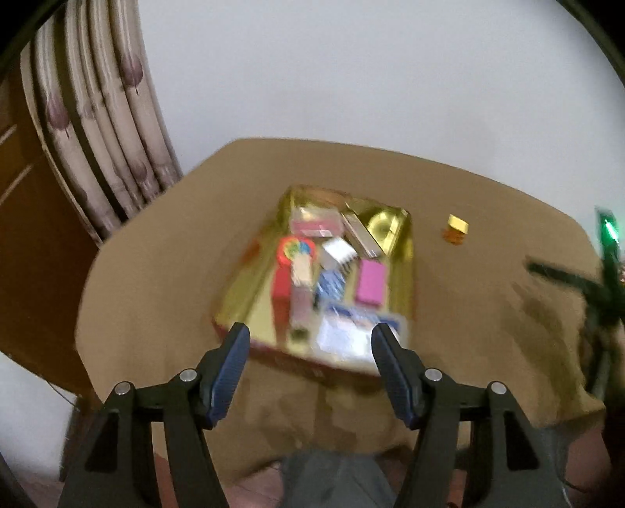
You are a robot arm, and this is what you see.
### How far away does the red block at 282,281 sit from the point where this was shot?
25.3 centimeters

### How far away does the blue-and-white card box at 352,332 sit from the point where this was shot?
20.2 centimeters

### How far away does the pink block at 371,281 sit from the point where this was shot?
27.2 centimeters

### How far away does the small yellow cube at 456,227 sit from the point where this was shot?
32.0 centimeters

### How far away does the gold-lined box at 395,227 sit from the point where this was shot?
33.3 centimeters

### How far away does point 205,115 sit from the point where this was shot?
60.9 centimeters

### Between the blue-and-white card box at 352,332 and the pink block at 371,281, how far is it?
8.7 centimeters

